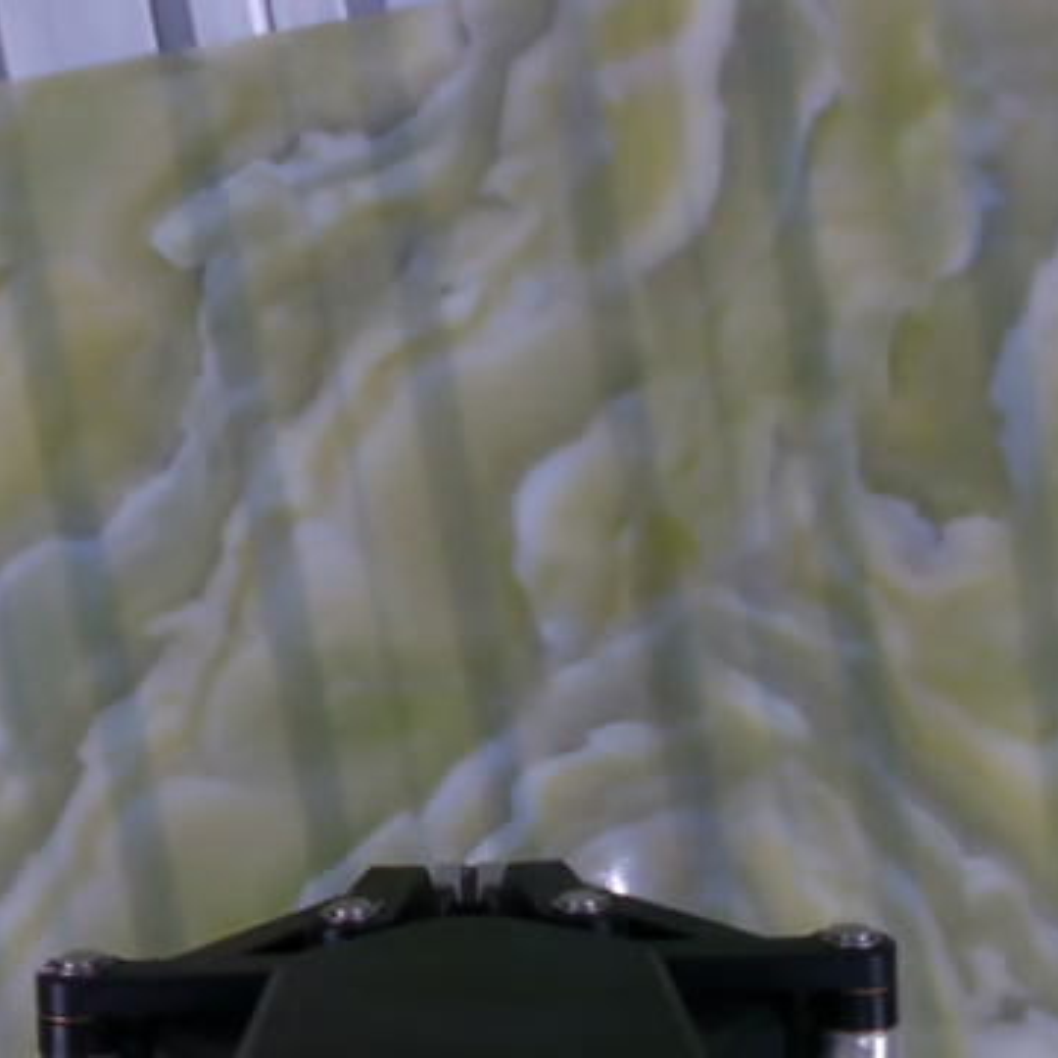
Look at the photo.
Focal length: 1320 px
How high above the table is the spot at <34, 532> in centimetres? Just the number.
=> 0.0
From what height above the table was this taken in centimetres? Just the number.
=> 28.2
